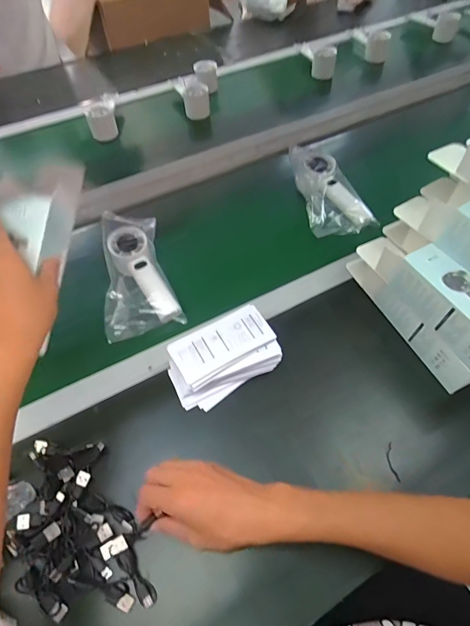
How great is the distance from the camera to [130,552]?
0.370m

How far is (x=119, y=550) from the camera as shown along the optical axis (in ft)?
1.212

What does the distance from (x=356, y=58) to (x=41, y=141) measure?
38.63 inches

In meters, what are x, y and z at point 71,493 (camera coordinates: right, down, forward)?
(-0.174, 0.192, 0.400)

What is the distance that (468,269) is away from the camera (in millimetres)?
427

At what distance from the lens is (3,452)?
285 mm

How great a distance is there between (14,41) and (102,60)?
259mm

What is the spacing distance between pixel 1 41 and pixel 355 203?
118.6 centimetres

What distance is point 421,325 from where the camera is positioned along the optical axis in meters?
0.471

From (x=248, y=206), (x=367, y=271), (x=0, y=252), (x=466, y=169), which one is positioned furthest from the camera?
(x=248, y=206)

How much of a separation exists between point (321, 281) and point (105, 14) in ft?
3.665

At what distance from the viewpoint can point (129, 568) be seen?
364 millimetres

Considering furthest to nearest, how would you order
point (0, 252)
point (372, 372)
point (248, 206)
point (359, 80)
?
point (359, 80) → point (248, 206) → point (372, 372) → point (0, 252)

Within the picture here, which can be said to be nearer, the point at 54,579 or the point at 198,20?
the point at 54,579

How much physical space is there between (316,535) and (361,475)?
355 millimetres

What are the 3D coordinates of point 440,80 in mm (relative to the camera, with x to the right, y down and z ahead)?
(566, -641, 1035)

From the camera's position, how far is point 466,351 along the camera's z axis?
0.422 metres

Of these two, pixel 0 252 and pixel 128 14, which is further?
pixel 128 14

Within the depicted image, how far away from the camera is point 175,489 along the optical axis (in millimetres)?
358

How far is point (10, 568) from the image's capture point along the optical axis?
0.369 meters

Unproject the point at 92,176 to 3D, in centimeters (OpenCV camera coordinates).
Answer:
(-48.2, -46.4, 127.4)

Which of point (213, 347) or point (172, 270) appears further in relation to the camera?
point (172, 270)

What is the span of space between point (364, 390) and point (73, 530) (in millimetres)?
467
